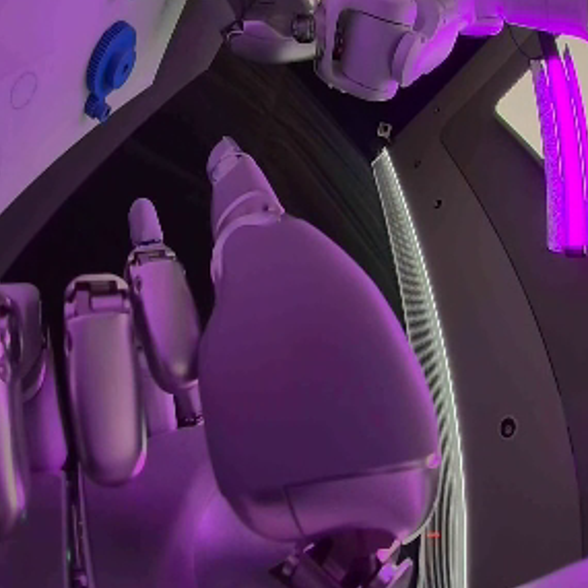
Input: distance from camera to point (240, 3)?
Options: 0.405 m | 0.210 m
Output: 0.210 m
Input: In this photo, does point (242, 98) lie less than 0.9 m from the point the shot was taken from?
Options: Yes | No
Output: No
